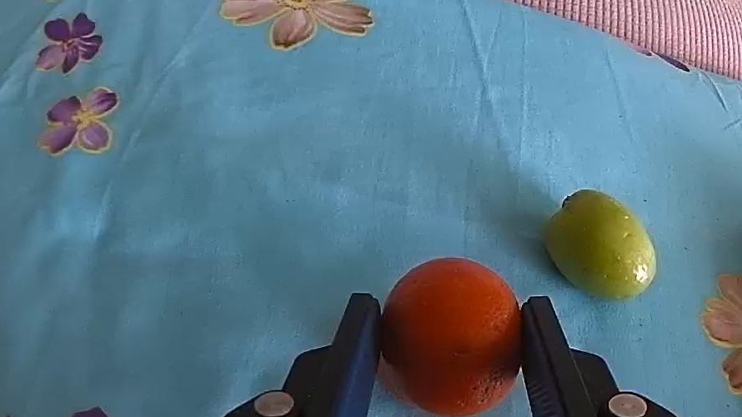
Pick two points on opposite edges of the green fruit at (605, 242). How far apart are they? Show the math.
True size: about 3.8 cm
Opposite edges: (573, 284), (631, 211)
Apparent size = sqrt((631 - 573)^2 + (284 - 211)^2) = 93 px
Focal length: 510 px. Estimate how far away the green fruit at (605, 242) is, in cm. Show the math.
Depth = focal length * true size / apparent size = 510 * 3.8 / 93 = 20.8 cm
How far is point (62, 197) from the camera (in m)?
0.17
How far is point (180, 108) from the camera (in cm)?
21.7
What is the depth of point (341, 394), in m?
0.08
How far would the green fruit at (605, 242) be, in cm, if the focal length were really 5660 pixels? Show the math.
Depth = focal length * true size / apparent size = 5660 * 3.8 / 93 = 231.3 cm
